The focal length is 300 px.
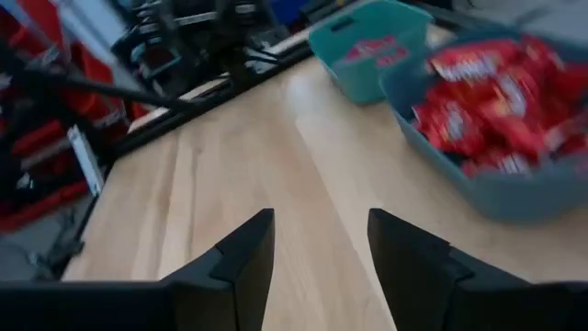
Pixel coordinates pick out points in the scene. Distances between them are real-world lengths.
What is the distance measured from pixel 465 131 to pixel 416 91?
9.5 cm

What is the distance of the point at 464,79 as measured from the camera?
12.44 inches

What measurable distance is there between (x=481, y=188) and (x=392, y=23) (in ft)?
1.242

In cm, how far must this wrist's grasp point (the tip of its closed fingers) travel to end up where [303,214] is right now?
23.8

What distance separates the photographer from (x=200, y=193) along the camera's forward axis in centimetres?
45.9

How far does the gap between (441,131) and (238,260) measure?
27.4 cm

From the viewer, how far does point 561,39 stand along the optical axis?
25.8 cm

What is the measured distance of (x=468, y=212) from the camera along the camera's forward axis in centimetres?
26.6

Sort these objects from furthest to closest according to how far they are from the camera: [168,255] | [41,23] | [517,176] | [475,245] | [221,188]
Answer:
[41,23] > [221,188] > [168,255] > [475,245] > [517,176]

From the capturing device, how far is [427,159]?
0.320m

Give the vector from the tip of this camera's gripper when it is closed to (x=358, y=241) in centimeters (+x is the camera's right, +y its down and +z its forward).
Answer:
(5.1, 5.4, 18.1)

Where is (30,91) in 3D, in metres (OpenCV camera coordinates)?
(-0.511, -0.146, 0.566)

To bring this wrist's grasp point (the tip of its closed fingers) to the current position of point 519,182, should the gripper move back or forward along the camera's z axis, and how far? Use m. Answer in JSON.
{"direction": "forward", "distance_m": 0.080}

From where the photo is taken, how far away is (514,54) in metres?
0.279

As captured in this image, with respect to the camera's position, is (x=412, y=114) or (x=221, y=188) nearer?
(x=412, y=114)

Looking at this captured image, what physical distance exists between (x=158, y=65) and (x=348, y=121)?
108.38 inches

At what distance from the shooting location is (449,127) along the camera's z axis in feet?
0.940

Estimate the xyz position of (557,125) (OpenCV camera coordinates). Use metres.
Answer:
(0.210, -0.034, 0.236)

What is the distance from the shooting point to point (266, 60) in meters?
0.666

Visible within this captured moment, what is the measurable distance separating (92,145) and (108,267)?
0.353 meters

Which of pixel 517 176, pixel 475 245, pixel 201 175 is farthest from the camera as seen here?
pixel 201 175

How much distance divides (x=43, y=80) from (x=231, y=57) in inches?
14.20

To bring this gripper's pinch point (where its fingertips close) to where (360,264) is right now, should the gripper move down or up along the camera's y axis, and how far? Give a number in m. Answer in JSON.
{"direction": "down", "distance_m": 0.071}

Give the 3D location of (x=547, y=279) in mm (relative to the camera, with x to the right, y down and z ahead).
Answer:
(177, 80, 208)

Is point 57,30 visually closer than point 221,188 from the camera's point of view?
No

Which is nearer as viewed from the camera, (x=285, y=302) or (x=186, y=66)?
(x=285, y=302)

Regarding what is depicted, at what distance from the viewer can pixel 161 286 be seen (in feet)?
0.114
